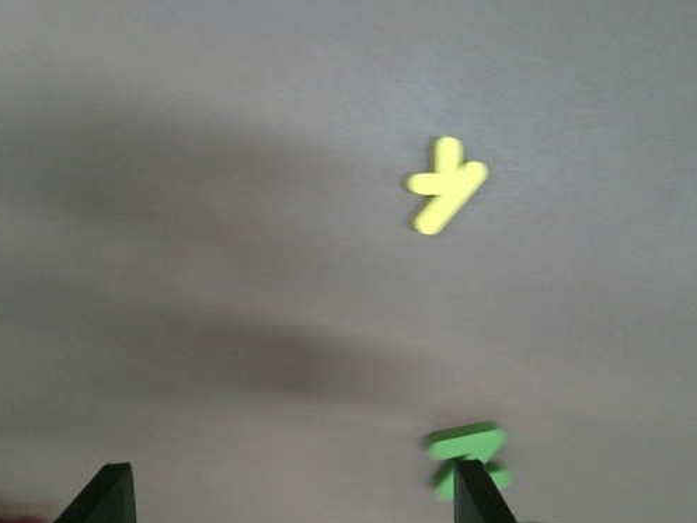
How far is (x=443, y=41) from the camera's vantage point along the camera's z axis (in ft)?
0.66

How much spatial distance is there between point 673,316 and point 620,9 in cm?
12.6

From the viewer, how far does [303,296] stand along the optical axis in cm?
21.6

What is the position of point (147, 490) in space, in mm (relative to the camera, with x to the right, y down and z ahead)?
(-86, 98, 228)

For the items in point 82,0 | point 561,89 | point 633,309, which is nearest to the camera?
point 82,0

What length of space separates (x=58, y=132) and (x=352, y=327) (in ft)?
0.44

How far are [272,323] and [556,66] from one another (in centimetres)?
14.6

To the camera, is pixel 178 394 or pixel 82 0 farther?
pixel 178 394

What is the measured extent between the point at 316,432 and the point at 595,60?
0.18 metres

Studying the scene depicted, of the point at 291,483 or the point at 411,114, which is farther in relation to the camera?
the point at 291,483

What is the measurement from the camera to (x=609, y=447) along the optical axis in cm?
24.4

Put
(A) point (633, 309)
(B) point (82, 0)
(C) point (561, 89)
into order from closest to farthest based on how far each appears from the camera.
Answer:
(B) point (82, 0) < (C) point (561, 89) < (A) point (633, 309)

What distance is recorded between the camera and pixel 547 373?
9.17 inches

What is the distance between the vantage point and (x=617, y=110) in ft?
0.69

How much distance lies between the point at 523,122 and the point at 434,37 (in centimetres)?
4.7

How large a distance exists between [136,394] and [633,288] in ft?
0.69

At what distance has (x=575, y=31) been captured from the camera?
204mm

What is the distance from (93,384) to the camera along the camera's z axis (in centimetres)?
21.6

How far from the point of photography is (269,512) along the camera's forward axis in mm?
235

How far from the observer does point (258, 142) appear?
0.20 m

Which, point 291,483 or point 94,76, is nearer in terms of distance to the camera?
point 94,76

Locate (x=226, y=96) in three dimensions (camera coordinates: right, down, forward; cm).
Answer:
(-4.5, -6.0, 19.7)

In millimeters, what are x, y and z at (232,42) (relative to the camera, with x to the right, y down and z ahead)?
(-42, -78, 193)
